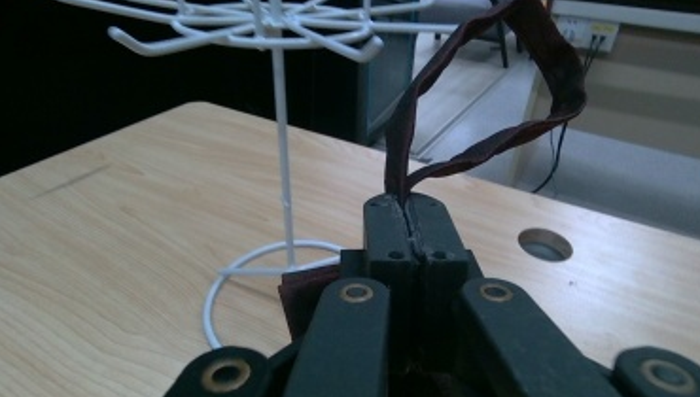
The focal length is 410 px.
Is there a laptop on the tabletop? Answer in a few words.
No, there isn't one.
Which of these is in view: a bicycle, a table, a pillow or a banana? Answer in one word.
Table
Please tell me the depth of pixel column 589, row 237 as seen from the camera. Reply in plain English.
The estimated depth of pixel column 589, row 237 from the camera is 38.6 centimeters.
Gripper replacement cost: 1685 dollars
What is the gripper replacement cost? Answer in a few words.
1685 dollars
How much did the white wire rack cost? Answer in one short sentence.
The photo doesn't show what the rack cost.
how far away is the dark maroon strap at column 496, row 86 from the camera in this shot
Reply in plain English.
From the lens, the dark maroon strap at column 496, row 86 is about 266.9 centimeters away.
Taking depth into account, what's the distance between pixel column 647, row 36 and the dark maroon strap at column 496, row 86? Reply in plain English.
In the real scene, pixel column 647, row 36 and the dark maroon strap at column 496, row 86 are separated by 151.8 centimeters, point to point.
